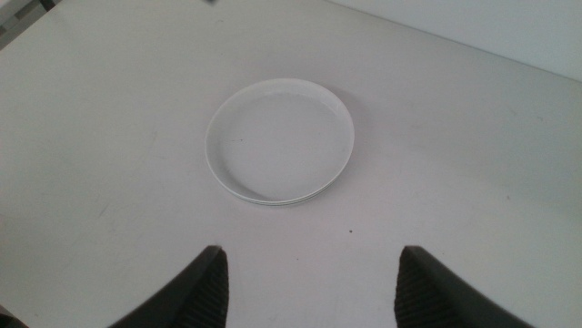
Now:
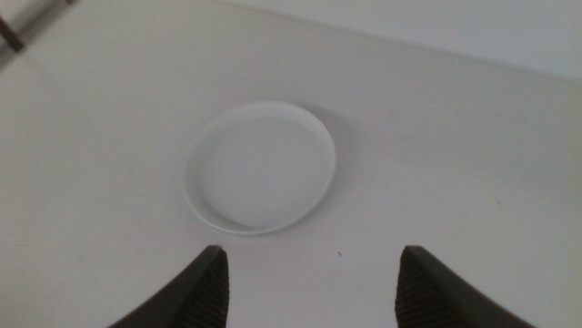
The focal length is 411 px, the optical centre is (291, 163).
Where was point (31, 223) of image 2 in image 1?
[52, 174]
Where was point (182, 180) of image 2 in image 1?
[203, 147]
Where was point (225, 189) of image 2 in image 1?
[244, 159]
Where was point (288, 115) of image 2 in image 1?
[311, 94]
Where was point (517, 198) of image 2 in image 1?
[526, 193]
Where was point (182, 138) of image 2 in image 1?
[205, 107]
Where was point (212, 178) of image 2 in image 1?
[232, 147]
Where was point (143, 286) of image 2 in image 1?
[159, 243]
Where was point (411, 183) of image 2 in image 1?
[425, 170]
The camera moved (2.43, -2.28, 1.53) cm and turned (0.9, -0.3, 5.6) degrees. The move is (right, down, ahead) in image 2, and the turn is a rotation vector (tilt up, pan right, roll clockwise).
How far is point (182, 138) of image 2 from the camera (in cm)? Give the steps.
Same point in image 1: (205, 107)
Lens distortion: small
Without the rotation = (205, 107) rotated by (-0.9, 0.3, -5.6) degrees = (203, 122)
Parallax in x = 203 − 182 = 21 px
Pixels from centre = 203 − 291 = -88 px
Depth = (focal length × move right − pixels from centre × move ahead) ÷ parallax = (411 × 2.43 − (-88) × 1.53) ÷ 21 = (998.73 − (-134.64)) ÷ 21 = 1133.37 ÷ 21 = 54.0 cm
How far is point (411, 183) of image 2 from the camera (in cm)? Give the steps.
Same point in image 1: (425, 170)
Lens distortion: small
Without the rotation = (425, 170) rotated by (-0.9, 0.3, -5.6) degrees = (428, 163)
Parallax in y = 163 − 183 = -20 px
Pixels from centre = 163 − 163 = 0 px
Depth = (focal length × move down − pixels from centre × move ahead) ÷ parallax = (411 × (-2.28) − 0 × 1.53) ÷ (-20) = (-937.08 − 0) ÷ (-20) = -937.08 ÷ (-20) = 46.9 cm
